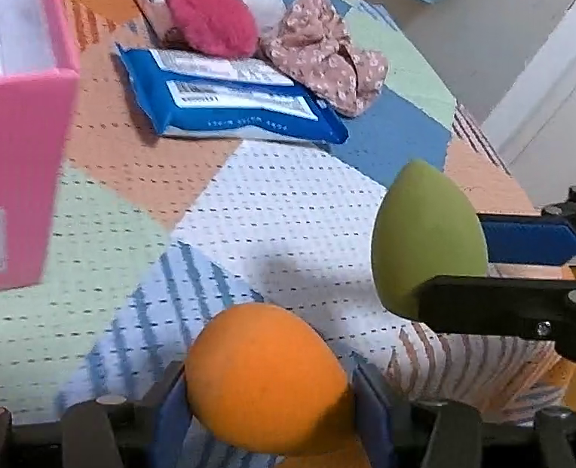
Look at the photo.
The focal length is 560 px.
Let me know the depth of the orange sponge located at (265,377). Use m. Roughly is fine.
0.14

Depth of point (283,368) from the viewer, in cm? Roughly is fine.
14

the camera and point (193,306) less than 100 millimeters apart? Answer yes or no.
no

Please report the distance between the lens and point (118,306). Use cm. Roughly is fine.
23

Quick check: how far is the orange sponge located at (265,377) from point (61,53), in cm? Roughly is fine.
11

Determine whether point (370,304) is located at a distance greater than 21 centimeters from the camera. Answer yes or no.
yes

